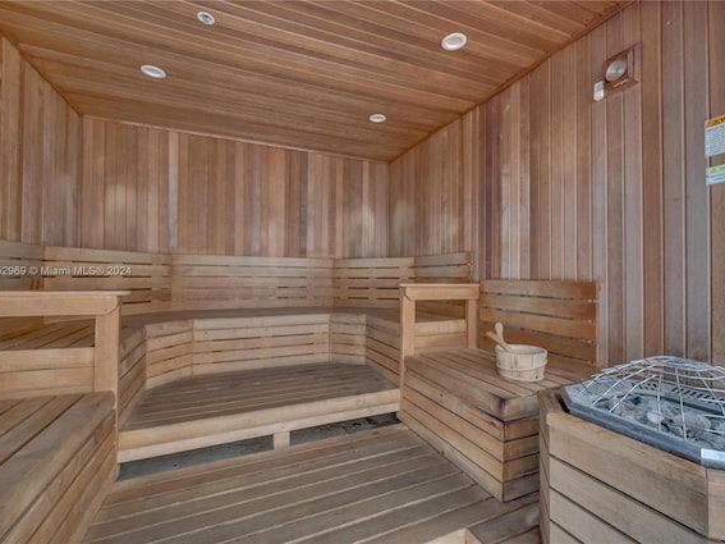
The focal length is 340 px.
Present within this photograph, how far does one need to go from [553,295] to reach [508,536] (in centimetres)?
137

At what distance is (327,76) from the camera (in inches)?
99.4

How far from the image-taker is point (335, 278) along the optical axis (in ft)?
13.8

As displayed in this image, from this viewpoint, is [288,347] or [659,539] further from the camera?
[288,347]

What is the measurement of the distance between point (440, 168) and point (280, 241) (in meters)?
2.00

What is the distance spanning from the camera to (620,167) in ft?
5.85

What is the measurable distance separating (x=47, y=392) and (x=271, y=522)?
1227mm

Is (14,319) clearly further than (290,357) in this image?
No

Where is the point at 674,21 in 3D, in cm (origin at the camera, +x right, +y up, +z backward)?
(147, 118, -154)

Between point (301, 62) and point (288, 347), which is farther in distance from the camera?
point (288, 347)

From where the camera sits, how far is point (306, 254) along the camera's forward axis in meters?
4.22

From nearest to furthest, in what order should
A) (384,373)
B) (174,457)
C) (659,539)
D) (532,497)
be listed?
(659,539) < (532,497) < (174,457) < (384,373)

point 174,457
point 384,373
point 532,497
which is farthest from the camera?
point 384,373

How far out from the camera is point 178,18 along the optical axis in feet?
6.50

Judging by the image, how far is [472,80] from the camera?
98.5 inches

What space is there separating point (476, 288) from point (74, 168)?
12.3 ft

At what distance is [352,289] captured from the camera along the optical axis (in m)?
4.02

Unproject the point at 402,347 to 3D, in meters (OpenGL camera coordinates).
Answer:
(0.29, -0.54, -2.43)

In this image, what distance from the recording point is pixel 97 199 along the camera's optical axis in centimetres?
342

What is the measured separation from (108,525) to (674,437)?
202 cm

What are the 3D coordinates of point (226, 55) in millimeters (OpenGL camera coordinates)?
(-896, 1440, -2319)

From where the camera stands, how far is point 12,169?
240cm

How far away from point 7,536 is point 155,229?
3.16 meters
